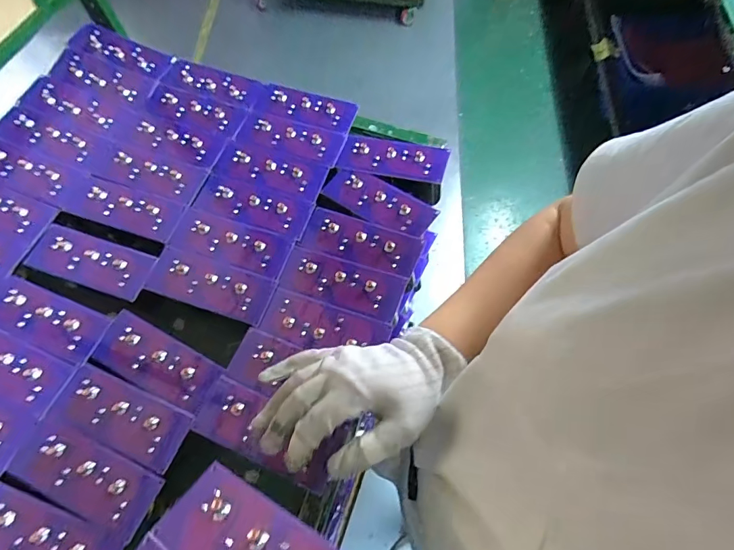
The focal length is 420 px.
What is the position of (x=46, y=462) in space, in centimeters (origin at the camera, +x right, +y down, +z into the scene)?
(-29.2, 17.1, 38.7)

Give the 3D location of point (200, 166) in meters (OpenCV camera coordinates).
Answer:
(-0.209, -0.136, 0.531)

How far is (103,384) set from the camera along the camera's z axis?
419mm

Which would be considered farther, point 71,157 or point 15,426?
point 71,157

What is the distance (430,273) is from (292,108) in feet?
3.58

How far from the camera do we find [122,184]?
1.714ft

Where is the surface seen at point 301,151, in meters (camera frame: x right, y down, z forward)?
(-0.084, -0.157, 0.538)

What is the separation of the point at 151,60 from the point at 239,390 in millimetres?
496

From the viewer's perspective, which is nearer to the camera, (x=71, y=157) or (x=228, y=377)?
(x=228, y=377)

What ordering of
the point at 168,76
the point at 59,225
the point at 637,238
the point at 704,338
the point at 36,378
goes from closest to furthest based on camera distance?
the point at 704,338
the point at 637,238
the point at 36,378
the point at 59,225
the point at 168,76

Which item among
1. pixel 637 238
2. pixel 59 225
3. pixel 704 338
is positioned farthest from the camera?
pixel 59 225

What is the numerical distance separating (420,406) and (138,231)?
1.258 ft

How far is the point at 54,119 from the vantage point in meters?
0.55

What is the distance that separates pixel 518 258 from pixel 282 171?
0.30 metres

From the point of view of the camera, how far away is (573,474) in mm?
193

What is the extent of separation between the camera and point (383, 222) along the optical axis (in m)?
0.48

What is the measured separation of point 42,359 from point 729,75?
5.071ft

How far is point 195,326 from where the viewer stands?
49.8 centimetres

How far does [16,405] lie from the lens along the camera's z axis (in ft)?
1.34

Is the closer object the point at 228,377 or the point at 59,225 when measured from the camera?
the point at 228,377

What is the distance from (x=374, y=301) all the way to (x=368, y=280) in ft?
0.08

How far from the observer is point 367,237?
47.4cm

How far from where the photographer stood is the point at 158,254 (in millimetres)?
479
